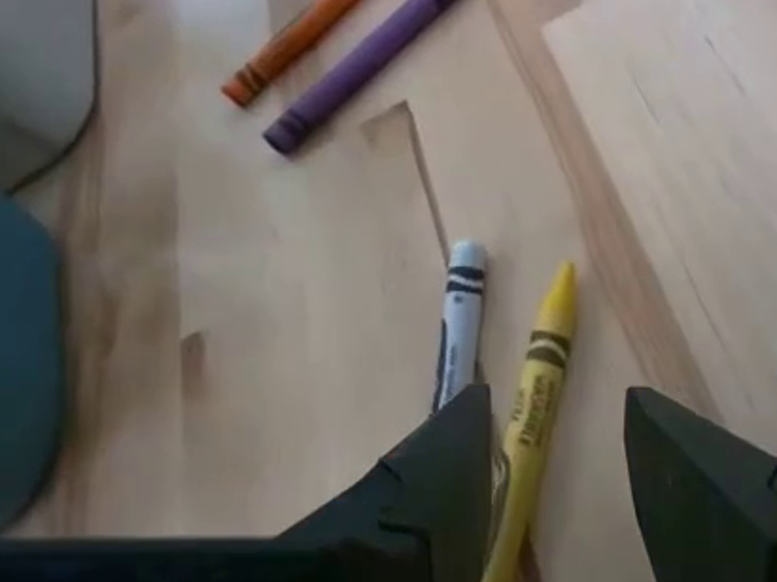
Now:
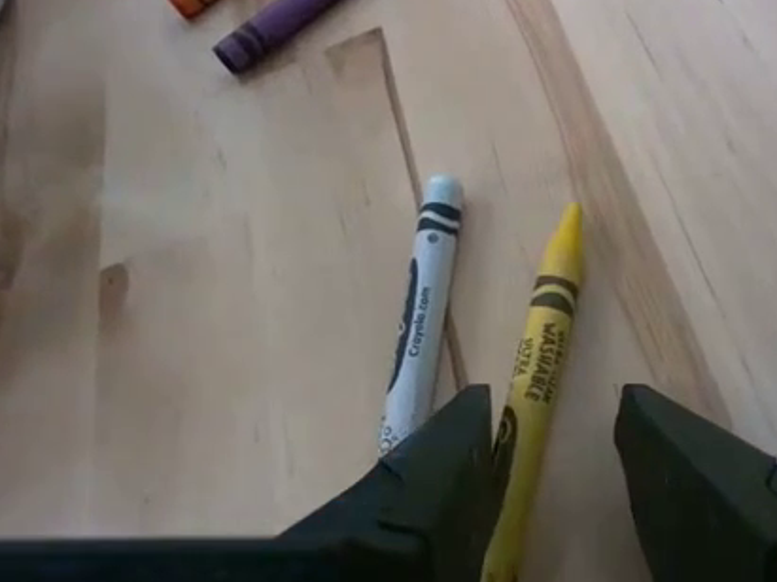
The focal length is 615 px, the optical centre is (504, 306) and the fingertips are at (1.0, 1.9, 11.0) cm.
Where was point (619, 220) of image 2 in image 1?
[625, 264]
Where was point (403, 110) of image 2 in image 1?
[430, 176]
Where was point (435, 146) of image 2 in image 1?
[460, 209]
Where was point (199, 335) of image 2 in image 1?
[266, 394]
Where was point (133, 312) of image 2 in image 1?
[211, 376]
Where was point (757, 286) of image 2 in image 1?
[757, 322]
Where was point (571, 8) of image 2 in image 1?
[574, 66]
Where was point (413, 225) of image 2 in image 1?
[443, 285]
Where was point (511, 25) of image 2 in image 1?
[521, 87]
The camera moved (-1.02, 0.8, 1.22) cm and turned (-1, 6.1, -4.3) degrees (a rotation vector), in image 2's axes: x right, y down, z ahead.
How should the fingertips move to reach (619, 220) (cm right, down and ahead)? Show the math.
Match in image 1: (625, 264)
Lens distortion: small
Without the rotation = (625, 264) rotated by (1, -6.1, 4.3) degrees = (561, 261)
Parallax in x = 561 - 619 = -58 px
Pixels from centre = 561 - 504 = 57 px
Depth = (focal length × move right - pixels from centre × move ahead) / parallax = (615 × (-1.02) - 57 × 1.22) / (-58) = (-627.3 - 69.54) / (-58) = -696.84 / (-58) = 12.0 cm
Right of the camera = (x - centre x) × depth / focal length = (619 - 504) × 12.0 / 615 = 2.2 cm
Down from the camera = (y - centre y) × depth / focal length = (220 - 306) × 12.0 / 615 = -1.7 cm
From the fingertips = (right, down, depth) - fingertips = (2.2, -1.7, 12.0) - (1.0, 1.9, 11.0) = (1.2, -3.6, 1.0) cm
Would the fingertips close on that exact spot? no
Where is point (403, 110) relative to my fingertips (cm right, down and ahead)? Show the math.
Match in image 1: (430, 176)
Lens distortion: small
Without the rotation = (430, 176) rotated by (1, -6.1, 4.3) degrees = (373, 155)
Parallax in y = 155 - 110 = 45 px
Pixels from centre = 155 - 306 = -151 px
Depth = (focal length × move down - pixels from centre × move ahead) / parallax = (615 × 0.8 - (-151) × 1.22) / 45 = (492 - (-184.22)) / 45 = 676.22 / 45 = 15.0 cm
Right of the camera = (x - centre x) × depth / focal length = (403 - 504) × 15.0 / 615 = -2.5 cm
Down from the camera = (y - centre y) × depth / focal length = (110 - 306) × 15.0 / 615 = -4.8 cm
From the fingertips = (right, down, depth) - fingertips = (-2.5, -4.8, 15.0) - (1.0, 1.9, 11.0) = (-3.5, -6.7, 4.0) cm
Would the fingertips close on that exact spot? no
